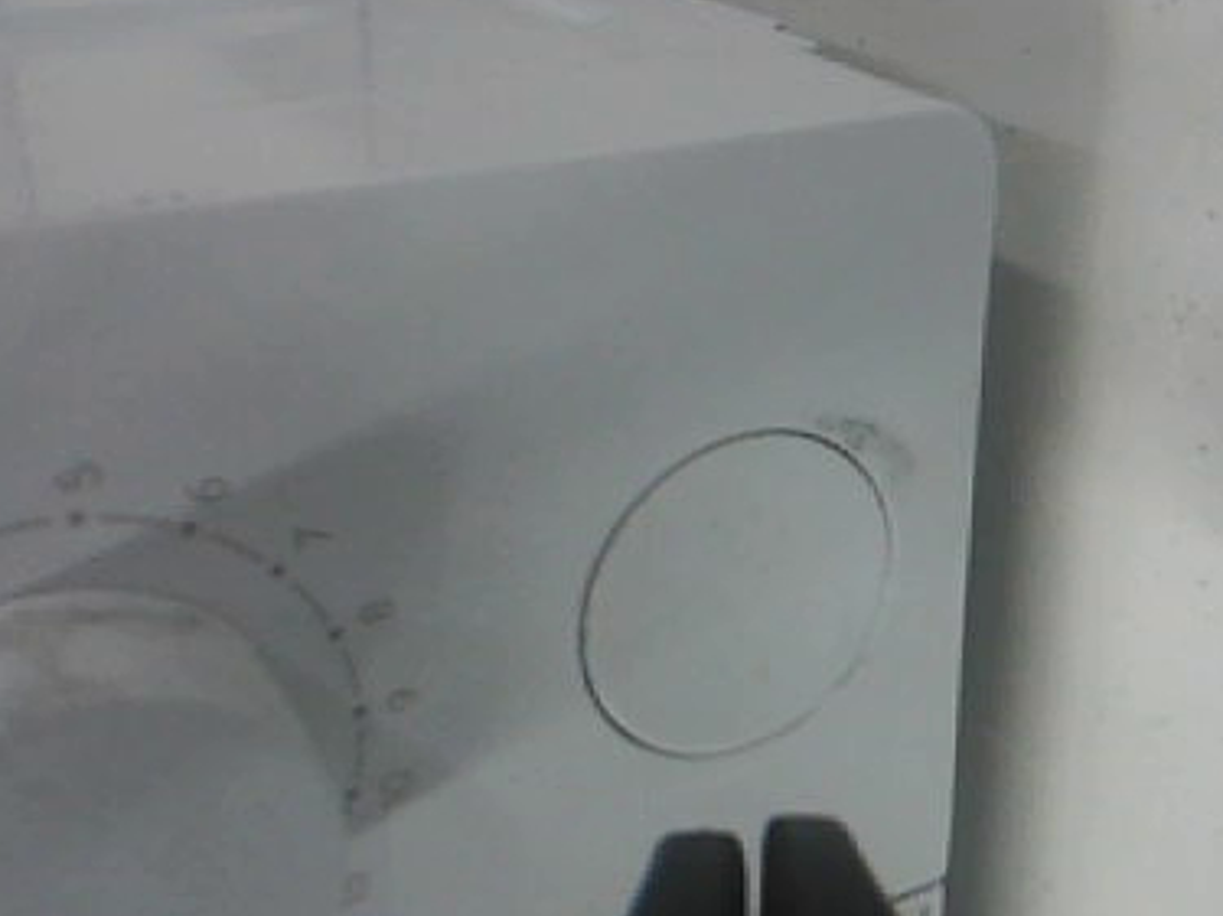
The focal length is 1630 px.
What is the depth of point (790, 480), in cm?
15.0
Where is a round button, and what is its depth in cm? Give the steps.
Location: (735, 591)
Edges: (608, 725), (866, 467)
Size in pixels = sqrt((866 - 608)^2 + (725 - 467)^2) = 365 px
Actual size: about 3.4 cm
Distance from the camera = focal length * actual size / size in pixels = 1630 * 3.4 / 365 = 15.2 cm
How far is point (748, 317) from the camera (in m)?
0.14
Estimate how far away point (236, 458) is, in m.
0.12
